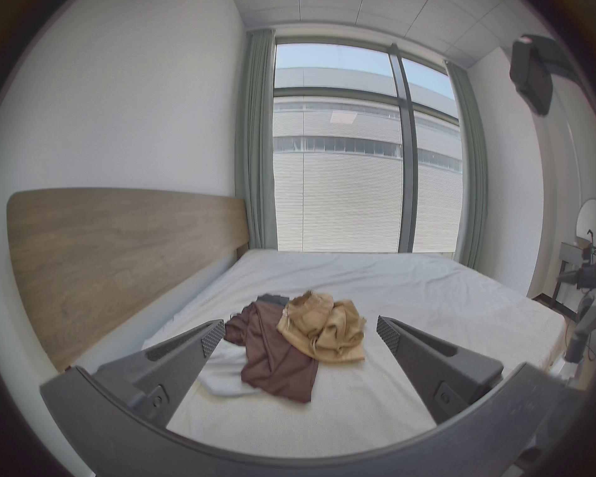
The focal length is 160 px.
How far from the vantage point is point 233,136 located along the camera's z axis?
1.251m

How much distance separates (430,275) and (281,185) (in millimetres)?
1466

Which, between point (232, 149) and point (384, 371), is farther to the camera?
point (232, 149)

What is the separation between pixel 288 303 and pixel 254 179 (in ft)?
3.750

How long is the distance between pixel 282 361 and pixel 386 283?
0.745 meters

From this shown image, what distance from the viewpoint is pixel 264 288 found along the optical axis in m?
0.793

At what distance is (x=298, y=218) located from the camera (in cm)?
159.0

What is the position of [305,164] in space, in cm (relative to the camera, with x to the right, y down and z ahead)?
(7.2, -72.2, 150.6)

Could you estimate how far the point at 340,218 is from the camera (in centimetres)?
158.2

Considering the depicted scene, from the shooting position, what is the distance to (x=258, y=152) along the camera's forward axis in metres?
1.305

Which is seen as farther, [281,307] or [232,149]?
[232,149]

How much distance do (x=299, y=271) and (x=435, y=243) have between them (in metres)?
1.586

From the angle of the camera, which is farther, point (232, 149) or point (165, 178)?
point (232, 149)

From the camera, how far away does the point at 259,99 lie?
1.187 meters

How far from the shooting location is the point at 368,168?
1493mm

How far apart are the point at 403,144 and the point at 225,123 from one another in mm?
1759

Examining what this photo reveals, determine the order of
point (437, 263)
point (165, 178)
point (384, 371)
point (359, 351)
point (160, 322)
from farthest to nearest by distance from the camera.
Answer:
point (437, 263)
point (165, 178)
point (160, 322)
point (359, 351)
point (384, 371)

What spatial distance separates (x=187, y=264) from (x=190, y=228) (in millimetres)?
170

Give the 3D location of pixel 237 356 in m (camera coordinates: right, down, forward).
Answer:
(-0.148, 0.291, 0.329)

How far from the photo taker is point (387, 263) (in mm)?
1173

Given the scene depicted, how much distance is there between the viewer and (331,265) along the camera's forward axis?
3.761 feet

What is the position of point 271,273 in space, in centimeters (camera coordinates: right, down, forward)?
(-16.0, 21.3, 97.6)

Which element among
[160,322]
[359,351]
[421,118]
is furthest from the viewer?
[421,118]
